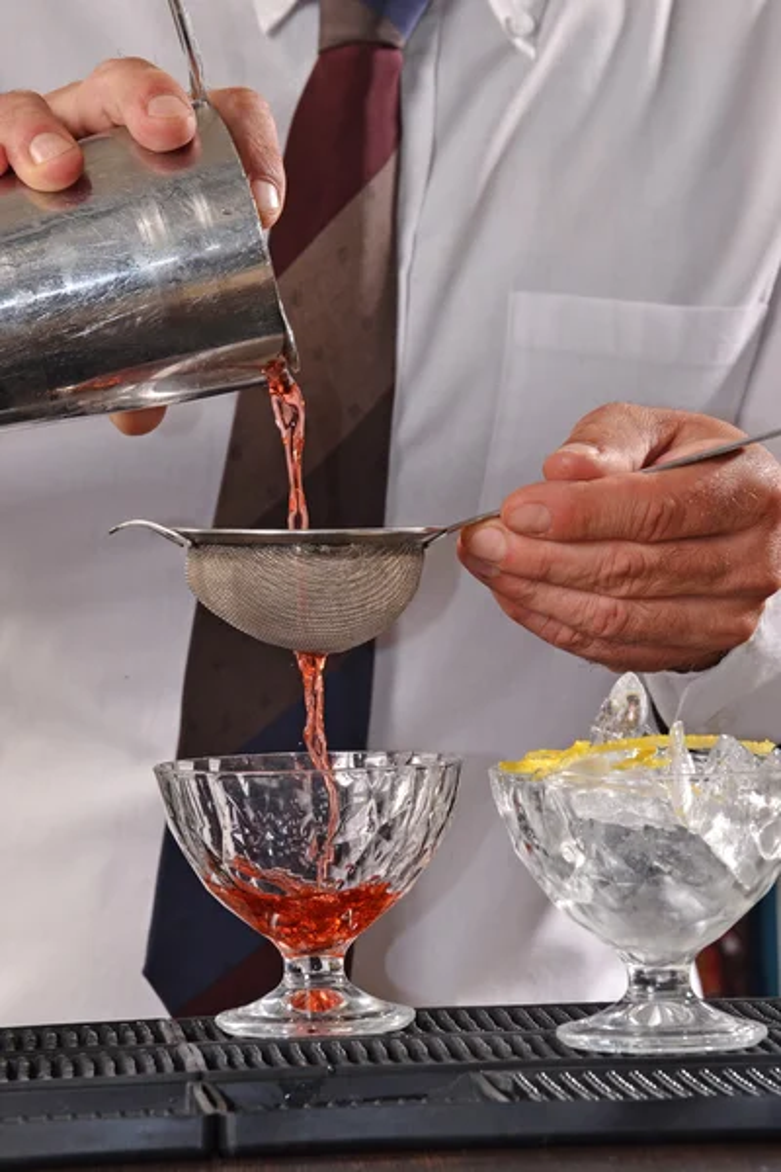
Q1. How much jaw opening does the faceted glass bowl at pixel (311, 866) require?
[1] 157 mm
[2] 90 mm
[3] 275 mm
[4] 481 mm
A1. [2]

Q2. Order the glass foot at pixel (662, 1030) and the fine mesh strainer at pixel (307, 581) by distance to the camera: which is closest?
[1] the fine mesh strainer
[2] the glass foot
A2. [2]

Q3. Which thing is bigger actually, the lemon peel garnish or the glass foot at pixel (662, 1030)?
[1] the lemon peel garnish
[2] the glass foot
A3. [1]

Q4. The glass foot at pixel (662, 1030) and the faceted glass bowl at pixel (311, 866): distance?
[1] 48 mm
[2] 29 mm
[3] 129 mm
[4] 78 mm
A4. [3]

